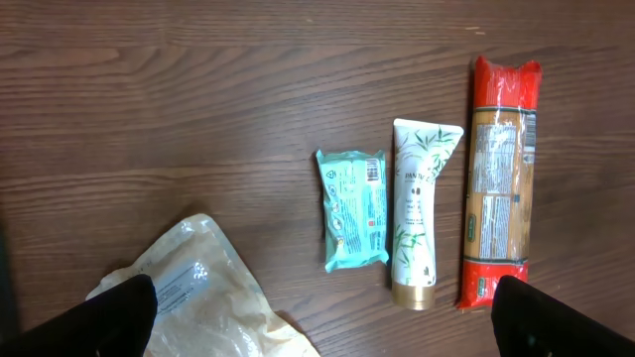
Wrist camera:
1. I need the long orange spaghetti packet seen at (506, 84) at the green packet seen at (351, 169). Do I move it left or right in the picture?
Left
2. left or right: which way should the tube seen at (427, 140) move to be centred horizontally in the shot?
Left
3. Which direction on screen, down or up, brings the tube to the long orange spaghetti packet seen at (506, 84)?
Up
4. With fingers that open to 41 mm, is the green packet seen at (351, 169) narrow enough for the gripper to close around it?
No
5. To bring the green packet seen at (351, 169) over to the long orange spaghetti packet seen at (506, 84), does the robot need to move it down or up in the image?
Up
